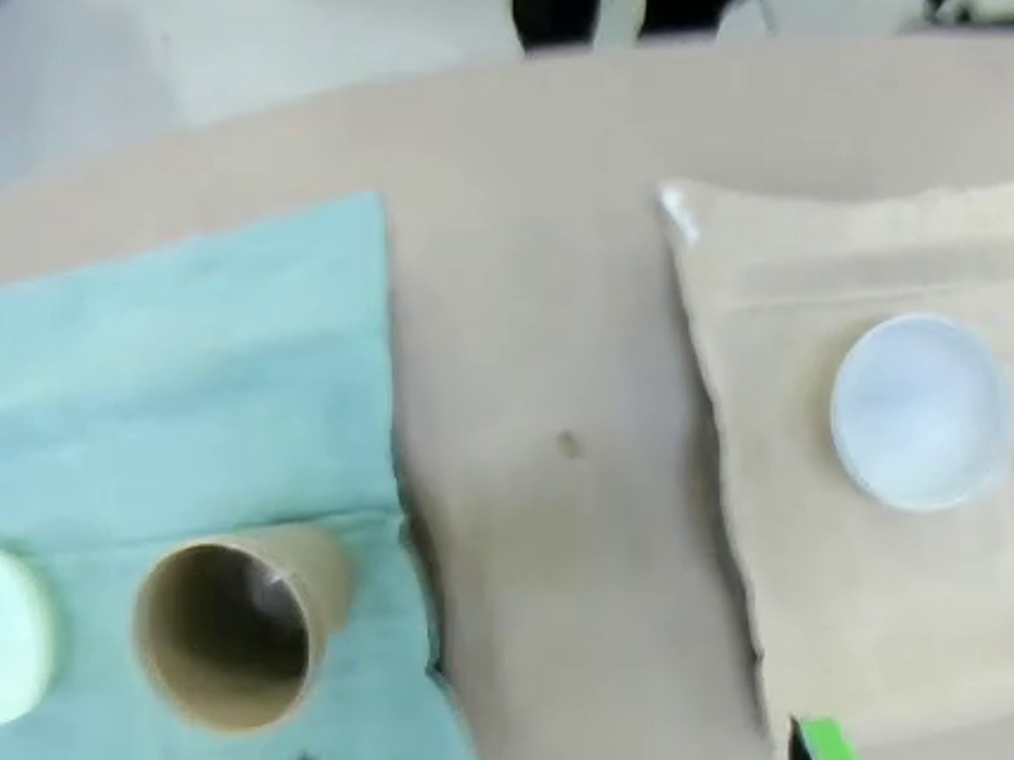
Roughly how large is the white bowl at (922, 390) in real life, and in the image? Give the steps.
True size ~ 11.9 cm
Opposite edges: (921, 314), (921, 509)
Size in the image = 509 - 314 = 195 px
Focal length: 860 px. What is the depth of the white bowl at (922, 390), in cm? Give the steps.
Distance = focal length * true size / size in the image = 860 * 11.9 / 195 = 52.5 cm
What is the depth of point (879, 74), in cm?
52.3
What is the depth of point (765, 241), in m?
0.516
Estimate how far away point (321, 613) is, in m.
0.356
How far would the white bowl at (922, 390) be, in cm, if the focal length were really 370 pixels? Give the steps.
Distance = focal length * true size / size in the image = 370 * 11.9 / 195 = 22.6 cm
